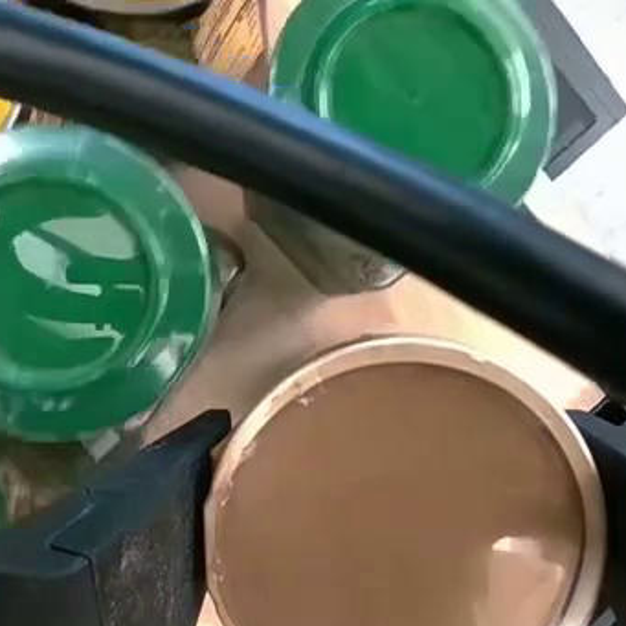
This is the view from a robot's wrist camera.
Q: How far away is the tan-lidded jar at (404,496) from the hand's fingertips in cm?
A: 2.4
